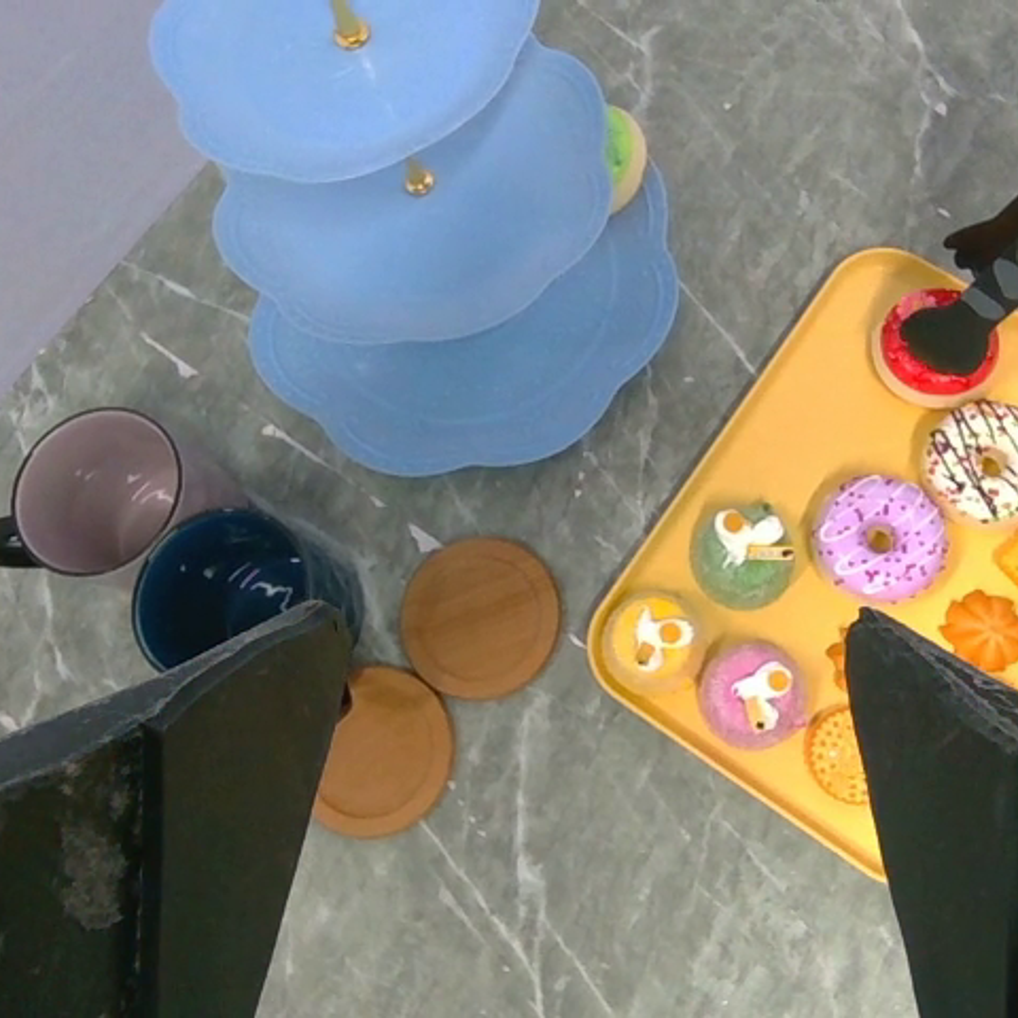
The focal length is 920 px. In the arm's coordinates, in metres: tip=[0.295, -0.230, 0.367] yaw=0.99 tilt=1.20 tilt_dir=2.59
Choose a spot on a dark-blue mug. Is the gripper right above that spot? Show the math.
Dark-blue mug: pixel (234, 567)
Going straight down, the gripper lands at: (670, 754)
Error right in the picture ≈ -0.231 m
Error up in the picture ≈ 0.093 m
Picture right, in the arm's axes = (cos(yaw), sin(yaw)) = (cos(0.99), sin(0.99)) = (0.549, 0.836)
Picture up, in the arm's axes = (-sin(yaw), cos(yaw)) = (-0.836, 0.549)
Move = error right * picture right + error up * picture up = -0.231 * (0.549, 0.836) + 0.093 * (-0.836, 0.549) = (-0.205, -0.142) m
Target = tip + move = (0.295, -0.230) + (-0.205, -0.142) = (0.090, -0.372) m
Length of the move = sqrt((-0.205)^2 + (-0.142)^2) = 0.249 m
Lined up (within 0.02 m)? 0.249 >= 0.02, so no
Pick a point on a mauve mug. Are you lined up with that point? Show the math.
Mauve mug: pixel (115, 478)
Going straight down, the gripper lands at: (670, 754)
Error right in the picture ≈ -0.302 m
Error up in the picture ≈ 0.141 m
Picture right, in the arm's axes = (cos(yaw), sin(yaw)) = (cos(0.99), sin(0.99)) = (0.549, 0.836)
Picture up, in the arm's axes = (-sin(yaw), cos(yaw)) = (-0.836, 0.549)
Move = error right * picture right + error up * picture up = -0.302 * (0.549, 0.836) + 0.141 * (-0.836, 0.549) = (-0.284, -0.175) m
Target = tip + move = (0.295, -0.230) + (-0.284, -0.175) = (0.011, -0.405) m
Length of the move = sqrt((-0.284)^2 + (-0.175)^2) = 0.334 m
Lined up (within 0.02 m)? 0.334 >= 0.02, so no
